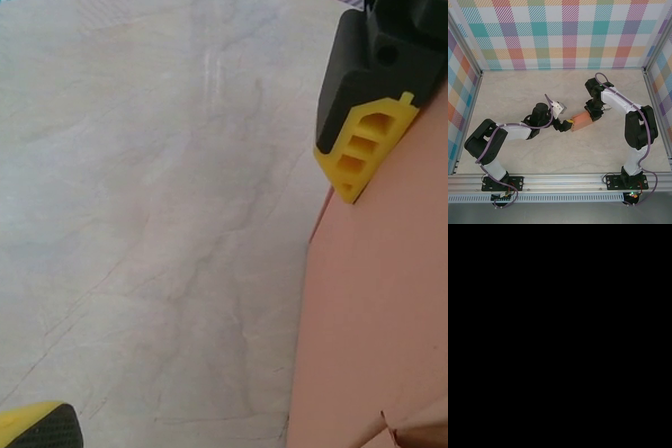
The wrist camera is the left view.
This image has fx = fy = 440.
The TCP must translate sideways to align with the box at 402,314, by 2.9cm right.
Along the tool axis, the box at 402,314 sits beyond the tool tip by 2.5cm.
